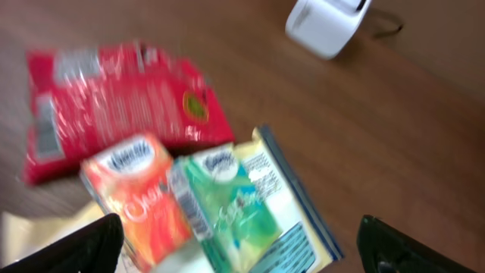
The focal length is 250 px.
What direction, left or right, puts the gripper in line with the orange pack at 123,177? Left.
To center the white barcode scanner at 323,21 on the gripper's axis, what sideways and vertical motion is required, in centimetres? 11.2 centimetres right / 7.5 centimetres up.
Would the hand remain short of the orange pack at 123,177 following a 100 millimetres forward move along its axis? No.
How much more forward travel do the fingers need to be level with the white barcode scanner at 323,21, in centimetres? ~29.6 centimetres.
